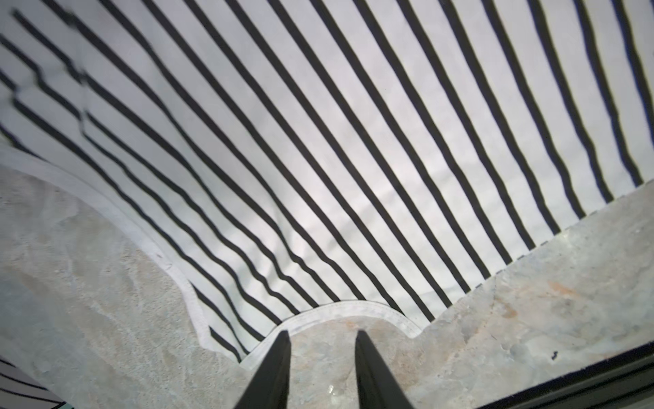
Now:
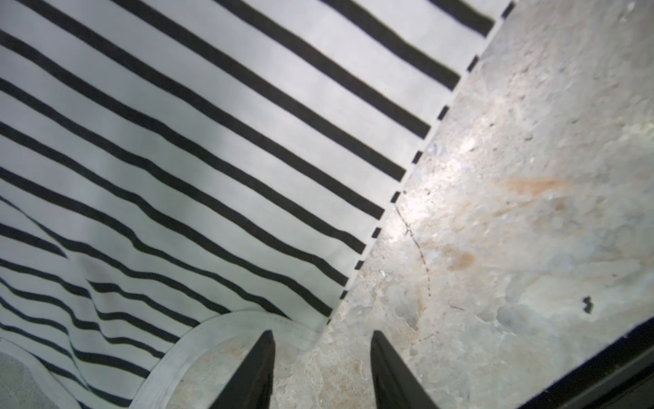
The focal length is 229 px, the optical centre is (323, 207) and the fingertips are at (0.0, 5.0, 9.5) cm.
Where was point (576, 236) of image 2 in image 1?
[567, 320]
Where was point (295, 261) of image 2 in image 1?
[426, 285]
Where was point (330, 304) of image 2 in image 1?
[435, 315]
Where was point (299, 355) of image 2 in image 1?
[390, 338]
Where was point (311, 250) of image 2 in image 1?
[440, 282]
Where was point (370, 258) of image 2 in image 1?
[467, 296]
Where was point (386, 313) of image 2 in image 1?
[455, 329]
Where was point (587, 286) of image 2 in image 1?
[559, 346]
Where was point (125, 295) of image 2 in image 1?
[302, 267]
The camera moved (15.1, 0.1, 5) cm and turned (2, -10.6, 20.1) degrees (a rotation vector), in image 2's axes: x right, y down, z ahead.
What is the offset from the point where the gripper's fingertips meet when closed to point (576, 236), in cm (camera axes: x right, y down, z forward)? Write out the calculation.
Match in image 1: (567, 320)
Lens distortion: small
Without the rotation = (567, 320) rotated by (-2, 10.6, -20.1) degrees = (723, 236)
Parallax in x = 723 - 576 = 147 px
Pixels from centre = 723 - 323 = 400 px
Depth = (focal length * move right - pixels from centre * move ahead) / parallax = (229 * 15.1 - 400 * 5) / 147 = (3457.9 - 2000) / 147 = 1457.9 / 147 = 9.9 cm
Right of the camera = (x - centre x) * depth / focal length = (576 - 323) * 9.9 / 229 = 10.9 cm
Down from the camera = (y - centre y) * depth / focal length = (236 - 207) * 9.9 / 229 = 1.3 cm
From the fingertips = (right, down, depth) - fingertips = (10.9, 1.3, 9.9) - (0.0, 5.0, 9.5) = (10.9, -3.7, 0.4) cm
Is that point where the fingertips would close? no
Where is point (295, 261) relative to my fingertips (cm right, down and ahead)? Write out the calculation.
Match in image 1: (426, 285)
Lens distortion: small
Without the rotation = (426, 285) rotated by (-2, 10.6, -20.1) degrees = (509, 250)
Parallax in x = 509 - 295 = 214 px
Pixels from centre = 509 - 323 = 186 px
Depth = (focal length * move right - pixels from centre * move ahead) / parallax = (229 * 15.1 - 186 * 5) / 214 = (3457.9 - 930) / 214 = 2527.9 / 214 = 11.8 cm
Right of the camera: about -1.4 cm
Down from the camera: about 2.6 cm
From the fingertips = (right, down, depth) - fingertips = (-1.4, 2.6, 11.8) - (0.0, 5.0, 9.5) = (-1.4, -2.4, 2.3) cm
Is that point where the fingertips would close? no
